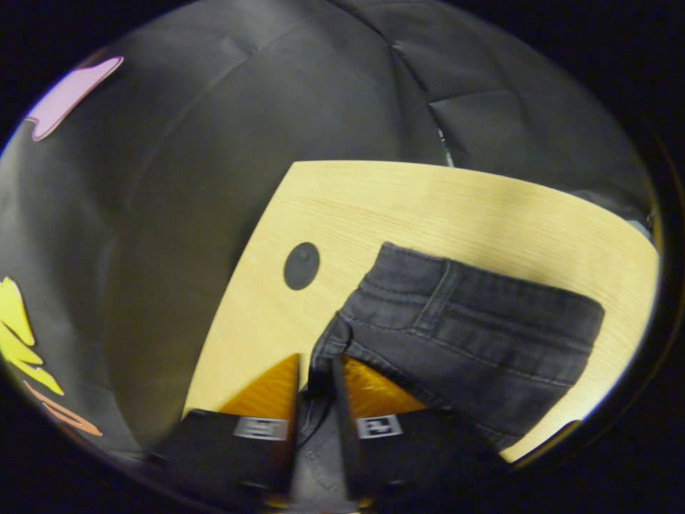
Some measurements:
range to the spot at x=282, y=157 - 13 in
range to the spot at x=266, y=223 - 13 in
range to the spot at x=235, y=354 - 11 in
range to the spot at x=292, y=164 - 14 in
range to the spot at x=372, y=229 - 8 in
range to the spot at x=499, y=267 - 5 in
depth at the spot at x=262, y=182 - 13 in
